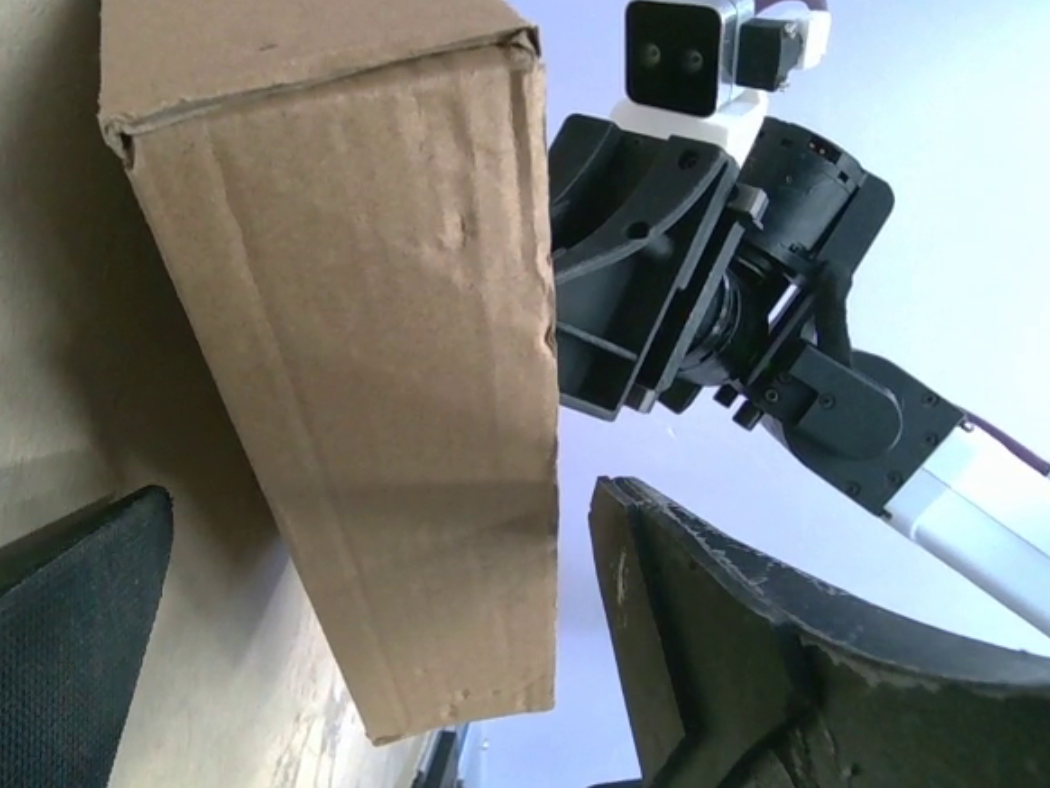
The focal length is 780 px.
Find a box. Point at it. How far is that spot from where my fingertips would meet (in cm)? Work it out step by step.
Where the fingertips would meet: at (391, 488), depth ~ 14.8 cm
Box: at (322, 67), depth ~ 9.1 cm
Forward = object depth - fingertip depth = 9.1 - 14.8 = -5.7 cm
Right of the fingertips ~ -0.5 cm
Down from the fingertips ~ -5.9 cm
Distance = sqrt(forward**2 + right**2 + down**2) = sqrt((-5.7)**2 + (-0.5)**2 + (-5.9)**2) = 8.2 cm
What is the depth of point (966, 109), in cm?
60.4
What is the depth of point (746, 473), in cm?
65.9
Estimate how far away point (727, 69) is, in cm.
29.0
